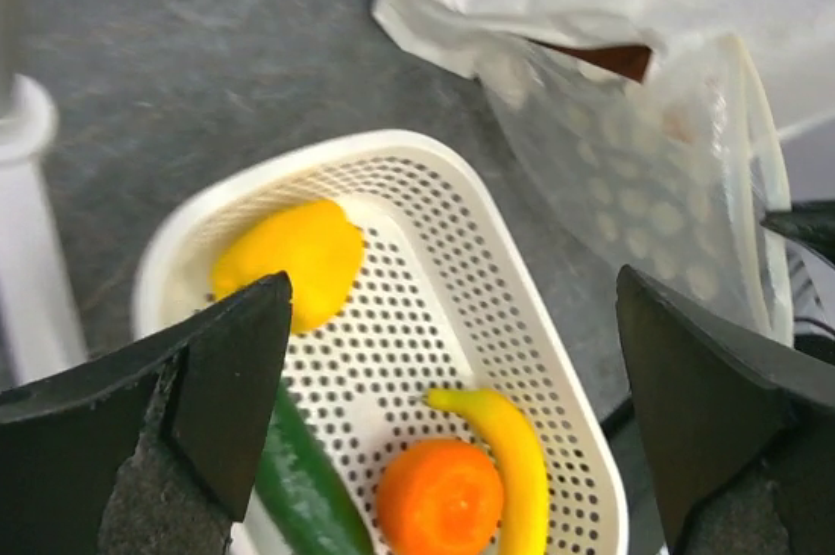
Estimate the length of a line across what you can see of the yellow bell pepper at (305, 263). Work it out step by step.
True size ≈ 7.4 cm
Edge pixels: (242, 236), (353, 284)
Apparent size = √((353 - 242)² + (284 - 236)²) = 121 px
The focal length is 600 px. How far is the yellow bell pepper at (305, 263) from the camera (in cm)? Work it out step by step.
Depth = focal length · true size / apparent size = 600 · 7.4 / 121 = 36.7 cm
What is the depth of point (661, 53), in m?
0.418
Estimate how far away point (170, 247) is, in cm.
29.1
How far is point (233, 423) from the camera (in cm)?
11.0
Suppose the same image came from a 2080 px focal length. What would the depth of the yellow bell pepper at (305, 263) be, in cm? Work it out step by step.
Depth = focal length · true size / apparent size = 2080 · 7.4 / 121 = 127.2 cm
